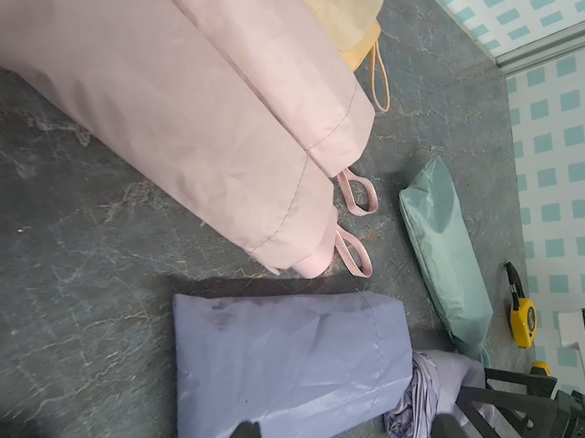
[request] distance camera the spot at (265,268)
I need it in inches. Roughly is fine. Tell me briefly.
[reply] The spot at (265,268) has a depth from the camera of 8 in.
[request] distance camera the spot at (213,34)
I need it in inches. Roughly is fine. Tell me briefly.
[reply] The spot at (213,34) has a depth from the camera of 7 in.
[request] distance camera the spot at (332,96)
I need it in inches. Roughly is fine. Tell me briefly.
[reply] The spot at (332,96) has a depth from the camera of 9 in.
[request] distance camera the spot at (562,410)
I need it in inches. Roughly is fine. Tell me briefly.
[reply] The spot at (562,410) has a depth from the camera of 11 in.
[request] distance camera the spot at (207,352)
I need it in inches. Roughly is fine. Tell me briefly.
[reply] The spot at (207,352) has a depth from the camera of 7 in.
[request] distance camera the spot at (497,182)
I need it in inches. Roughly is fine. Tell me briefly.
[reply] The spot at (497,182) has a depth from the camera of 22 in.
